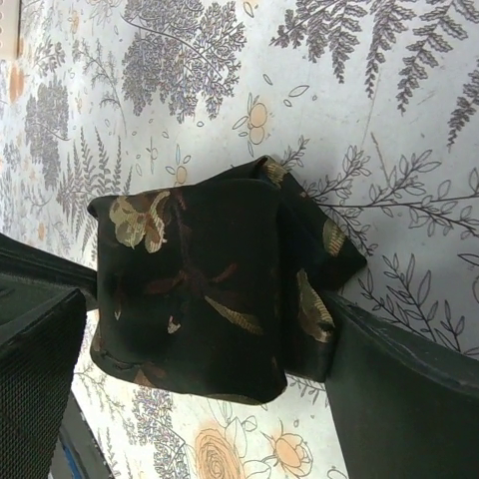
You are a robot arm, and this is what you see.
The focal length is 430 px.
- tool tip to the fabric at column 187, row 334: 1.7 centimetres
